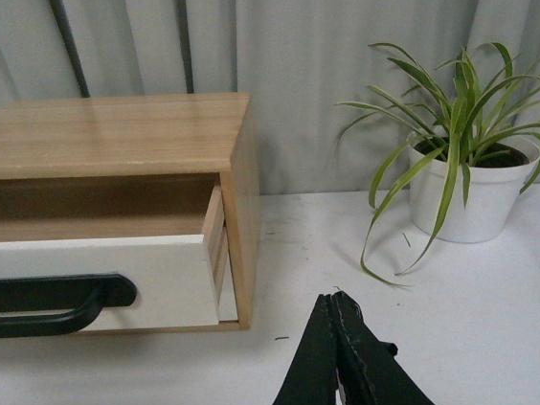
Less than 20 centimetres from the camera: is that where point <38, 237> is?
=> No
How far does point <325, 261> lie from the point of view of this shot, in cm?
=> The depth is 53.0 centimetres.
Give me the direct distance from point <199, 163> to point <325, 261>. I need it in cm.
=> The distance is about 27.3 centimetres.
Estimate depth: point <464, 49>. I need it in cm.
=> Somewhere near 56.2 centimetres.
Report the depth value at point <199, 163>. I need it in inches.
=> Point <199, 163> sits about 12.8 inches away.
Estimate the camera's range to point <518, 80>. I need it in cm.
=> Approximately 52.9 centimetres.
